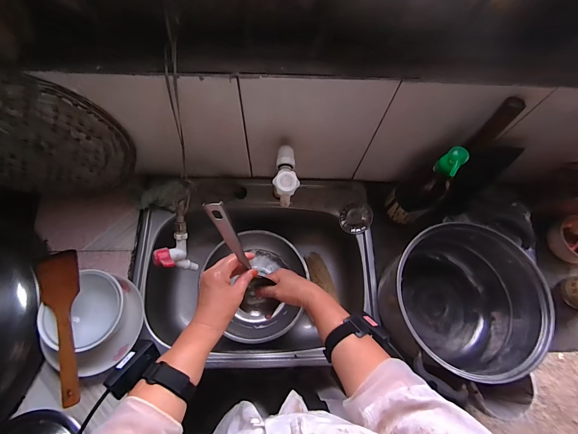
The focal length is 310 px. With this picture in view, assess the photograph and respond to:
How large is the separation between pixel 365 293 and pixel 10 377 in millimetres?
704

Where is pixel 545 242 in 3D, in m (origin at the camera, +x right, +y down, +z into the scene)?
(0.625, 0.062, 0.745)

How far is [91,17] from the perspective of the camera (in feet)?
1.409

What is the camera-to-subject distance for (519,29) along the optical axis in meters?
0.460

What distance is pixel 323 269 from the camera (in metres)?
0.789

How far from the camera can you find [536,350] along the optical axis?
522 mm

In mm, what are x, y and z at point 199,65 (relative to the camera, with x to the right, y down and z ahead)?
(-141, -237, 480)

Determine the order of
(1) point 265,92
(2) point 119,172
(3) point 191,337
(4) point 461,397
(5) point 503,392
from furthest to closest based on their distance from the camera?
(5) point 503,392 → (1) point 265,92 → (2) point 119,172 → (4) point 461,397 → (3) point 191,337

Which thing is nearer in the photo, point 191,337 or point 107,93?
point 191,337

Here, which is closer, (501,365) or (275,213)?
(501,365)

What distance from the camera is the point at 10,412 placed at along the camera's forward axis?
55.0 centimetres

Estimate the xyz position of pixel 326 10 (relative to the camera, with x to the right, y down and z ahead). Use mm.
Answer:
(54, -300, 445)

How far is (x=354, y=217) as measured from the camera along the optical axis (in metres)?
0.747

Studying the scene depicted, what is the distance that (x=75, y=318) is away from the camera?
1.840 ft

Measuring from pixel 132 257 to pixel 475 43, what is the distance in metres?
0.759

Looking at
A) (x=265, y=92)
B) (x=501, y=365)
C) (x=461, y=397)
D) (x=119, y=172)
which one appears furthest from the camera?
(x=265, y=92)

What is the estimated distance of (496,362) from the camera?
56.7 cm

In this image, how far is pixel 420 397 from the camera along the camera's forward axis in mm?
344

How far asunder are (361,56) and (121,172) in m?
0.536

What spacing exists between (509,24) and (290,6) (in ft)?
1.079

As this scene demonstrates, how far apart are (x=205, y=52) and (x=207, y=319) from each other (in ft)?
1.306

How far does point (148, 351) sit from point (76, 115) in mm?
415

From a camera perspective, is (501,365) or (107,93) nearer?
(501,365)
